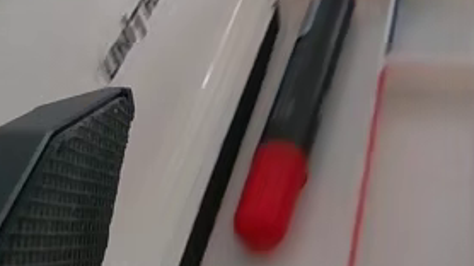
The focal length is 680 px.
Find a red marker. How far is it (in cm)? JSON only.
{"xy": [275, 179], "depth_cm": 20.3}
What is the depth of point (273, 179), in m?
0.203
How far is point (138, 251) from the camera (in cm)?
18.3
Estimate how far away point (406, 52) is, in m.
0.252
